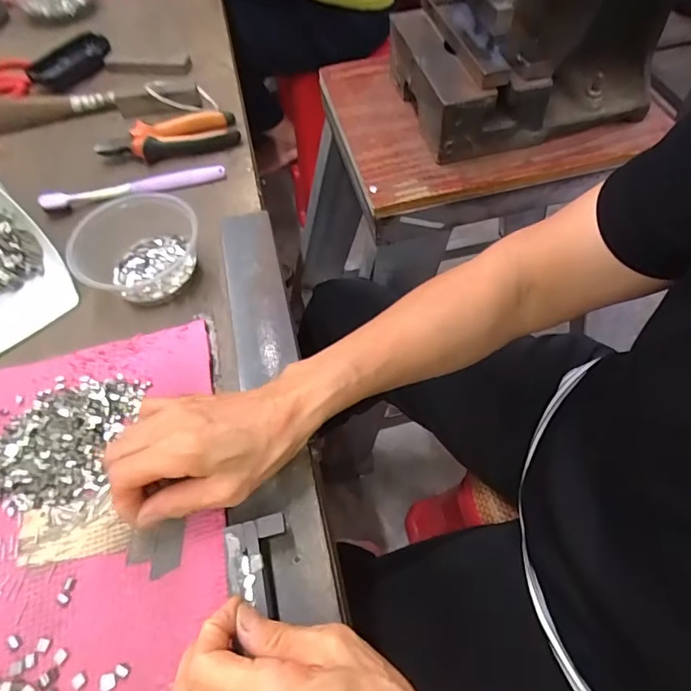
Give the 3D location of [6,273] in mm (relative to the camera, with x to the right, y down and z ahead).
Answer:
(-310, -67, 452)

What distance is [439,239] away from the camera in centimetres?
60.0

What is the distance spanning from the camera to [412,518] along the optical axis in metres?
0.995

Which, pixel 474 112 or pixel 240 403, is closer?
pixel 240 403

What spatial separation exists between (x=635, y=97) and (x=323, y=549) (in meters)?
0.610

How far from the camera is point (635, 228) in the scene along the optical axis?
0.278 m

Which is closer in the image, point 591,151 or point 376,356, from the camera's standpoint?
point 376,356

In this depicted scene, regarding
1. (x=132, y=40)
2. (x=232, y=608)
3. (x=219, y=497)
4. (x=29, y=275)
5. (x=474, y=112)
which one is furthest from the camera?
(x=132, y=40)

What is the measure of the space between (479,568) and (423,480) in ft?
1.599

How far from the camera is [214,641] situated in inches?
9.86

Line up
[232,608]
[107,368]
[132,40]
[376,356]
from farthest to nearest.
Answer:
[132,40], [107,368], [376,356], [232,608]

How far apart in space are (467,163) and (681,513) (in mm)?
432

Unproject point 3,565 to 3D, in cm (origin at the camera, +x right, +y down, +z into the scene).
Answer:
(-22.1, 14.2, 32.9)

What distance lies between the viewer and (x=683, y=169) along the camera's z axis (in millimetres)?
252

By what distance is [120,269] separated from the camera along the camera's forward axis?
0.449 m

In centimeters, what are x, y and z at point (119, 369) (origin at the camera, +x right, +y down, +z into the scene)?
(-18.0, 1.9, 39.4)

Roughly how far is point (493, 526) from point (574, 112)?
1.627 feet

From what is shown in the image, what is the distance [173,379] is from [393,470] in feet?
2.419

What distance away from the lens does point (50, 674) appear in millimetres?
295

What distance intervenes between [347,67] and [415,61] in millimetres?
181

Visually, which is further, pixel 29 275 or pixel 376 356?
pixel 29 275

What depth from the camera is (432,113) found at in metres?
0.531

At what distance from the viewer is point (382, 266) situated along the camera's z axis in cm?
61.8
